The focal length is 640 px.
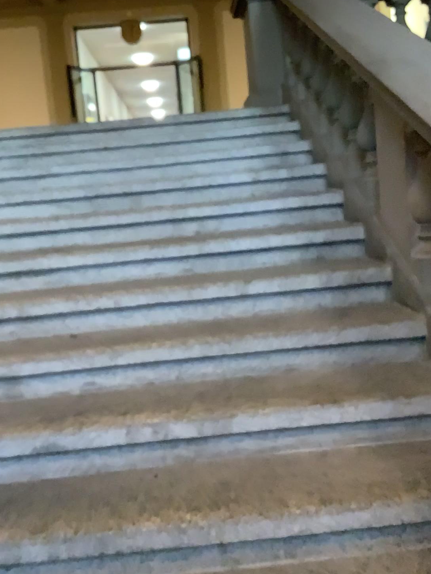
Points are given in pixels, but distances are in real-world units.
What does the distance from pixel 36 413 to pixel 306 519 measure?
926 mm

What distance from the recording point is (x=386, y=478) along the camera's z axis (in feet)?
5.87

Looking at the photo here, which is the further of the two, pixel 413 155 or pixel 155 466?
pixel 413 155

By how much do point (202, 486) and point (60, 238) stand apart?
5.43 feet

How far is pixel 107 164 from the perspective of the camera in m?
3.80

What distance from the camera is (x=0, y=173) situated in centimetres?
378

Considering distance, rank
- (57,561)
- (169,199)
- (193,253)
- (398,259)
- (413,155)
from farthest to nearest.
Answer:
(169,199)
(193,253)
(398,259)
(413,155)
(57,561)

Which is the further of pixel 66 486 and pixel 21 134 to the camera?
pixel 21 134

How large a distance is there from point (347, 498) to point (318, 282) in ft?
3.70

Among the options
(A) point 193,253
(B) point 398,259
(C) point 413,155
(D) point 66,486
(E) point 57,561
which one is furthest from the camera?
(A) point 193,253

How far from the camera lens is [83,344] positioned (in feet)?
7.85

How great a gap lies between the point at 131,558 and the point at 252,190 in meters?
2.17

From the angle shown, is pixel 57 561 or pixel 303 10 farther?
pixel 303 10

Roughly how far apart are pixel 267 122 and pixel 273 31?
37.0 inches

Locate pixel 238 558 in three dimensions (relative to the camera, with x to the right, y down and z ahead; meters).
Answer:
(0.06, 0.70, 1.69)

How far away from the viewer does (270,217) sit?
126 inches

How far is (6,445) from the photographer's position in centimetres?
194

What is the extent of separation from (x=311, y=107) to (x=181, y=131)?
851 millimetres

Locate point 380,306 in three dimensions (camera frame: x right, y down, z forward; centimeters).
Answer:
(64, 7, 250)

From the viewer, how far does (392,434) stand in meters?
2.01

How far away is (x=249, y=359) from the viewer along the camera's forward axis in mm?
2271

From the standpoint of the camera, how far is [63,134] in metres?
4.28

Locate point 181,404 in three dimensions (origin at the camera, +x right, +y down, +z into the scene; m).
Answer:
(-0.11, 0.38, 2.09)
